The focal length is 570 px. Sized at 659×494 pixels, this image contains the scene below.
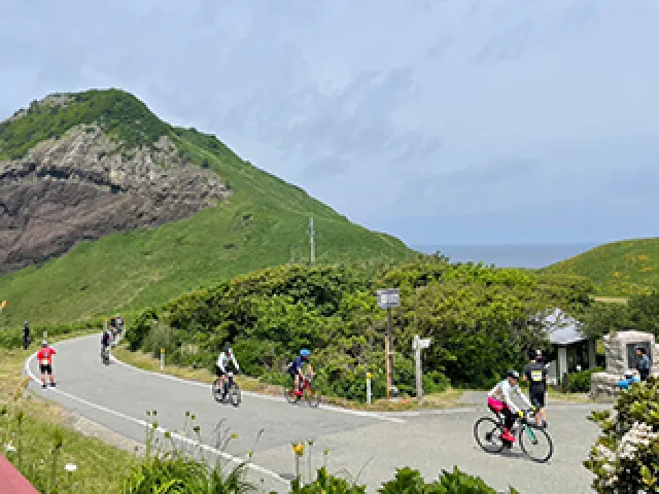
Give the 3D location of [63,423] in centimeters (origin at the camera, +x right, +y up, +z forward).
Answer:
(-584, -387, 1260)

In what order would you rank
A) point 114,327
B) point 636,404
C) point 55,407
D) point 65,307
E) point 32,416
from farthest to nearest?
1. point 65,307
2. point 114,327
3. point 55,407
4. point 32,416
5. point 636,404

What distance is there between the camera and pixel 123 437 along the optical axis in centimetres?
1129

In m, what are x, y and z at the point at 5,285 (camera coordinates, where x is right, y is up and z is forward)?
(-43.96, -5.24, 78.00)

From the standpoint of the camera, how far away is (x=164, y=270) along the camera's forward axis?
69750 mm

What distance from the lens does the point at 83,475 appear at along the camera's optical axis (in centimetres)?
747

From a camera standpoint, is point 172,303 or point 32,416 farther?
point 172,303

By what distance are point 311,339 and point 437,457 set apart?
12.0 metres

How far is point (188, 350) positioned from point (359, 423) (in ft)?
42.3

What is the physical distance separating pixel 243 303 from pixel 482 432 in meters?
15.4

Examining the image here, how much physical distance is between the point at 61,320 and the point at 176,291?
43.9 ft

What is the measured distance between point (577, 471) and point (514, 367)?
10.9 meters

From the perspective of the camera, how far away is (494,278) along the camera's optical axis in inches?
984

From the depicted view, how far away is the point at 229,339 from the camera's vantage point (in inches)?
976

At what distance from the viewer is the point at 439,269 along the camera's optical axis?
90.6ft

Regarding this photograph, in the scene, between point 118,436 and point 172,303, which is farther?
point 172,303

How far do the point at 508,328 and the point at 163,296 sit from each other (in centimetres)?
4832

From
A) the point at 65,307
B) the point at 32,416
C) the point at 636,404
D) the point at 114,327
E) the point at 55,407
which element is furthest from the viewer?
the point at 65,307

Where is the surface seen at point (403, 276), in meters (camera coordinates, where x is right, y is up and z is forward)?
(3.43, -1.37, 26.80)

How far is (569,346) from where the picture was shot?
21344 mm

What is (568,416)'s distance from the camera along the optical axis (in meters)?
13.6

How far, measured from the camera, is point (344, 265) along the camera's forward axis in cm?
2956

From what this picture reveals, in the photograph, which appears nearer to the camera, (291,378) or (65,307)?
(291,378)
